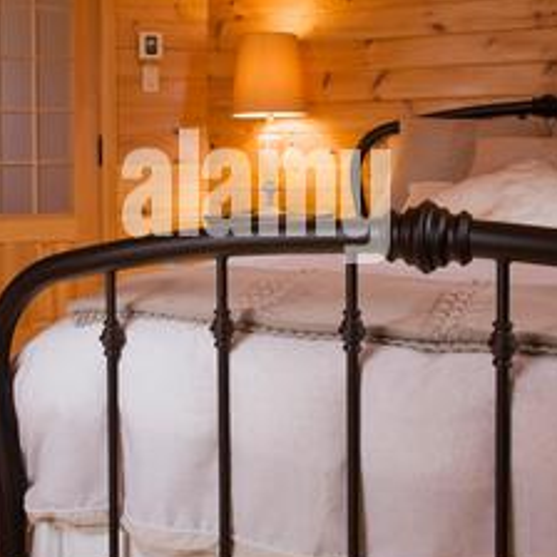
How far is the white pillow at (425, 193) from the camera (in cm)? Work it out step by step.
Opposite edges: (405, 197), (452, 183)
True size ≈ 16.5 cm
Size in pixels = √((452 - 405)² + (197 - 183)²) = 49 px
Focal length ≈ 1020 px
Depth = focal length · true size / size in pixels = 1020 · 16.5 / 49 = 343.5 cm
